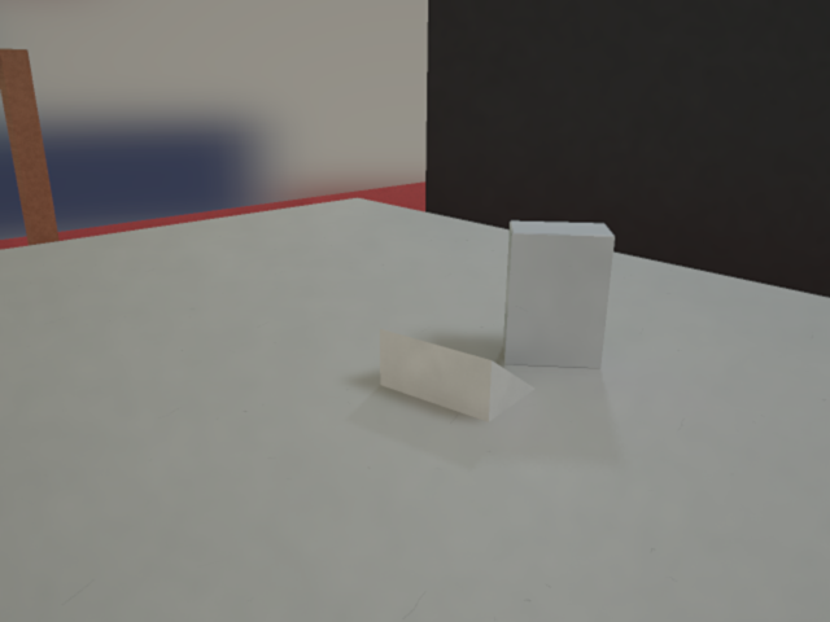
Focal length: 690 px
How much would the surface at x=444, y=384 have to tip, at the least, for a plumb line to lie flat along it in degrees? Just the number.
0
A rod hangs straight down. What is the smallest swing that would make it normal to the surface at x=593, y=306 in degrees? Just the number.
90
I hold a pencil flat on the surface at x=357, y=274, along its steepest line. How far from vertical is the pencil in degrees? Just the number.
90
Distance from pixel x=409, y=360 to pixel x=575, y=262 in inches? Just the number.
4.7
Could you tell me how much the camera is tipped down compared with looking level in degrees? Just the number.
19
